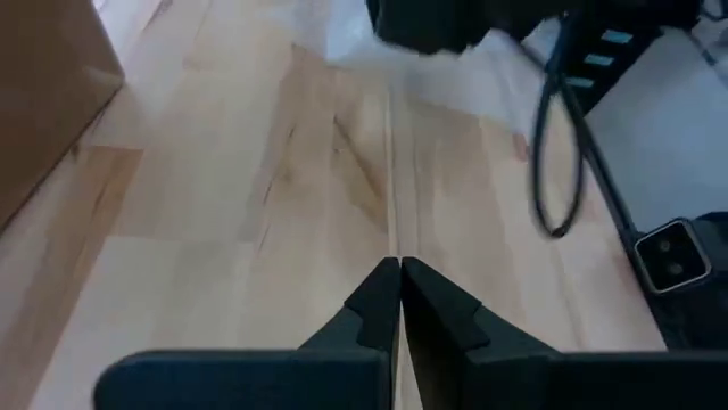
Determine whether the spot at pixel (257,296) is positioned farther from the camera than the spot at pixel (264,170). Write 1 for yes and 0 for no.
0
Is the spot at pixel (241,173) more in the foreground than the spot at pixel (265,23)? Write 1 for yes and 0 for no.
1
The spot at pixel (264,170) and the spot at pixel (204,252): distance in centimetres? Leave out the unit.
7.6
Check which of the spot at pixel (391,147) and the spot at pixel (50,386) is farther from the camera.
spot at pixel (391,147)
Any idea how far the spot at pixel (257,296) is from the spot at pixel (265,23) in centimetres? Leave out the unit.
29.4
